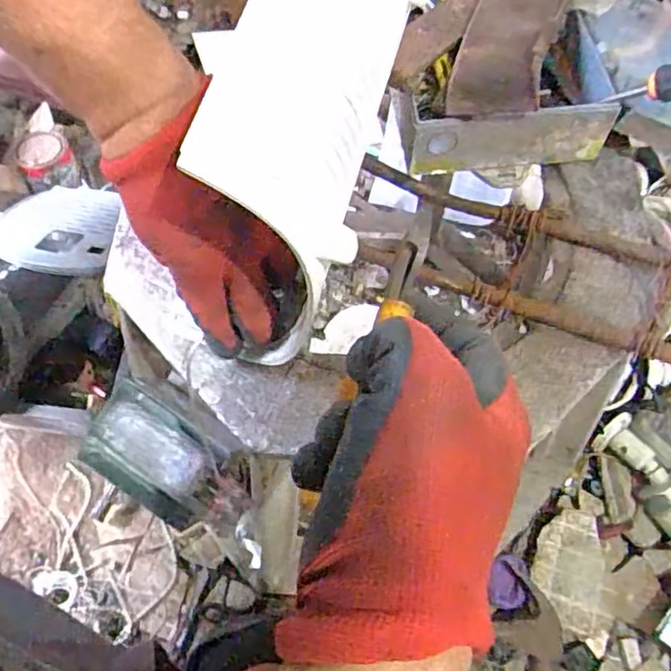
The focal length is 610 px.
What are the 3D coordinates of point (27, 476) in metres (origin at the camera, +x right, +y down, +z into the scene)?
(-0.357, 0.163, 0.709)

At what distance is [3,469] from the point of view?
70.7cm

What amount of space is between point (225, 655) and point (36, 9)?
55.0 centimetres

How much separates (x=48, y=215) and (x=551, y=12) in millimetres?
586

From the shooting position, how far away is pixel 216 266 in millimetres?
321

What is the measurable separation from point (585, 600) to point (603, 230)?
0.41 metres

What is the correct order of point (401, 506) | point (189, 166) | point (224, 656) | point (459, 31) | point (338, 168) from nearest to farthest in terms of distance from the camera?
point (401, 506) → point (189, 166) → point (338, 168) → point (459, 31) → point (224, 656)

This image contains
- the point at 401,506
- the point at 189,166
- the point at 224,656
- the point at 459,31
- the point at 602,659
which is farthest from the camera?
the point at 602,659

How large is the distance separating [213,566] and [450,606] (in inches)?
22.64

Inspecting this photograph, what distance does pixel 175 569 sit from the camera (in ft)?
2.25

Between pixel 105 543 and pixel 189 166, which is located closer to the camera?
pixel 189 166

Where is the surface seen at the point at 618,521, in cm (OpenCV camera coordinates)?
(32.9, 21.6, 71.1)

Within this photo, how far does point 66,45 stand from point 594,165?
39.3cm

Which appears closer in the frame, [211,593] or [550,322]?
[550,322]

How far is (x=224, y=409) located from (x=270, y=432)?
0.03 meters

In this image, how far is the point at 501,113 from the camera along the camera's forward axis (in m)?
0.43

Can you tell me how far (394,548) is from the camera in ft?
0.58

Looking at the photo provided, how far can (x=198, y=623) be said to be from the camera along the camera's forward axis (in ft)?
2.16

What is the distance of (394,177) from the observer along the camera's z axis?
507mm

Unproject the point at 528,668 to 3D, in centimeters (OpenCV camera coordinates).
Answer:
(19.9, 34.4, 63.2)

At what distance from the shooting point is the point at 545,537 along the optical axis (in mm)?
690

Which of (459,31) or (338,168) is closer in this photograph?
(338,168)

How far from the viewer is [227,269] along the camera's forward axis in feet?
1.06
